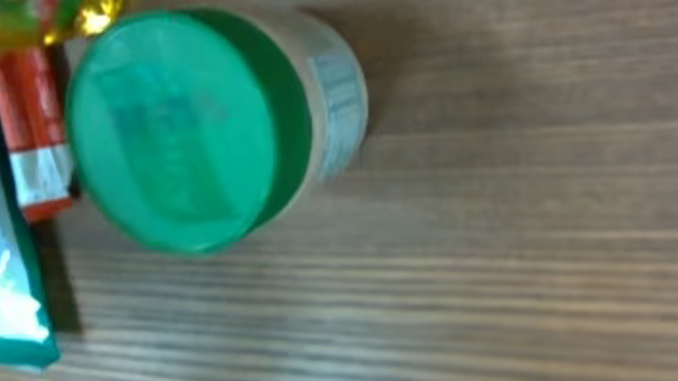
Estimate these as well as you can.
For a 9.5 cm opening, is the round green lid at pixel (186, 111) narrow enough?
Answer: yes
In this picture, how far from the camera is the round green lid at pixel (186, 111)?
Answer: 16.3 cm
